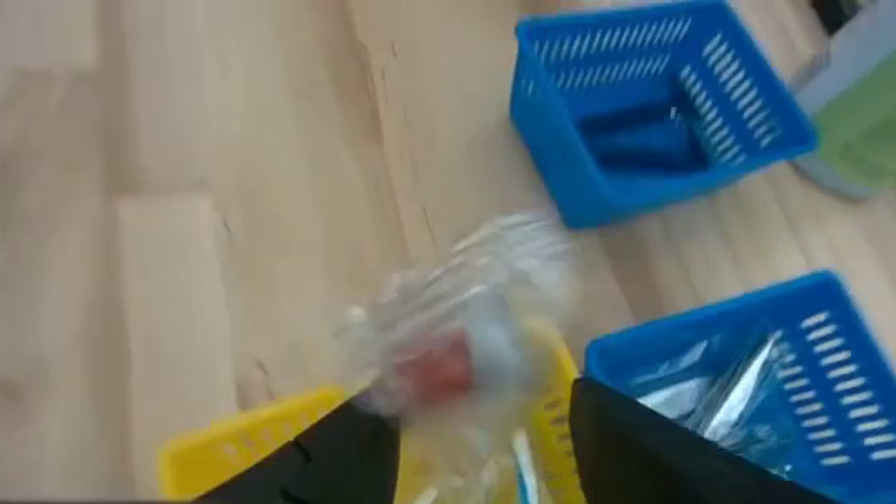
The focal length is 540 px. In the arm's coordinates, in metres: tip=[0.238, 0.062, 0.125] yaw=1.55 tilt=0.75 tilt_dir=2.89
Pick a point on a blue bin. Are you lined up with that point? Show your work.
Blue bin: pixel (656, 110)
Spot straight below the gripper: (403, 456)
Gap right in the image ≈ 0.160 m
Gap up in the image ≈ 0.222 m
Image right, in the arm's axes = (cos(yaw), sin(yaw)) = (cos(1.55), sin(1.55)) = (0.021, 1.000)
Image up, in the arm's axes = (-sin(yaw), cos(yaw)) = (-1.000, 0.021)
Move = gap right * image right + gap up * image up = 0.160 * (0.021, 1.000) + 0.222 * (-1.000, 0.021) = (-0.219, 0.165) m
New position = tip + move = (0.238, 0.062) + (-0.219, 0.165) = (0.019, 0.227) m
Length of the move = sqrt((-0.219)^2 + 0.165^2) = 0.274 m
Lined up (within 0.02 m)? 0.274 >= 0.02, so no
